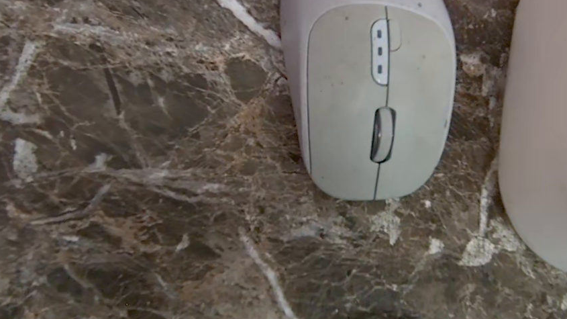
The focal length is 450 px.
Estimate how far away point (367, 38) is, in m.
0.16
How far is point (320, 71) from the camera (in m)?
0.16
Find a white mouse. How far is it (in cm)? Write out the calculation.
Location: (367, 35)
Edge pixels: (288, 78), (455, 50)
Span in the image = √((455 − 288)² + (78 − 50)²) = 169 px
True span ≈ 6.3 cm
Depth = focal length × true span / span in the image = 450 × 6.3 / 169 = 16.8 cm
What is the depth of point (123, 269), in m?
0.16
